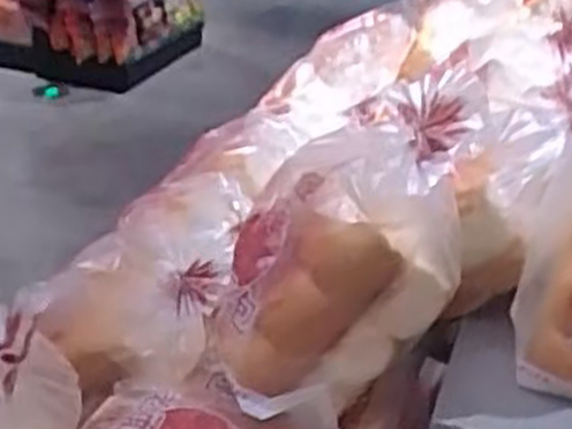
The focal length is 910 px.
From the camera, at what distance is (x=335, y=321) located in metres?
0.651

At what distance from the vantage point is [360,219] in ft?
2.053

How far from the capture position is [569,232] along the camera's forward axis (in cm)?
64.6

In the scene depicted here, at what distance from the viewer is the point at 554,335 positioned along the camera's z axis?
664 millimetres

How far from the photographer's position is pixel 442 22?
1.180 meters

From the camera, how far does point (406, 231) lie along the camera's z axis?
0.631 meters

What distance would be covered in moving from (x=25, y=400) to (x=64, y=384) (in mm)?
28

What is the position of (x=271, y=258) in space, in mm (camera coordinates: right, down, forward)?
(-10, 32, 644)

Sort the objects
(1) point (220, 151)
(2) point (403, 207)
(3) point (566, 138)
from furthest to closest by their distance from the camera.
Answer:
1. (1) point (220, 151)
2. (3) point (566, 138)
3. (2) point (403, 207)

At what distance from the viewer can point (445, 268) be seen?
653 millimetres

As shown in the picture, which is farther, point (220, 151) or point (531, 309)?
point (220, 151)

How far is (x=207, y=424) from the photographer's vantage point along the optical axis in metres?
0.640

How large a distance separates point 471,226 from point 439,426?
0.550ft

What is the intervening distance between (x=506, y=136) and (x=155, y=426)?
0.365 m

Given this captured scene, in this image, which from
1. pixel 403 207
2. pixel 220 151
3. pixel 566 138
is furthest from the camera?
pixel 220 151

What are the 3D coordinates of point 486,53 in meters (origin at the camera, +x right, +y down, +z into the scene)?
(0.217, -0.173, 0.988)

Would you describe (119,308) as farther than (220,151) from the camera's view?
No

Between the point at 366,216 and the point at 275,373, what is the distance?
13.2cm

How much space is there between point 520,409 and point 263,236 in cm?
23.7

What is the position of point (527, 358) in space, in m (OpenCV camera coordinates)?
(0.185, 0.110, 0.679)

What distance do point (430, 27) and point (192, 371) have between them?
0.654m

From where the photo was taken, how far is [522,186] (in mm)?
708
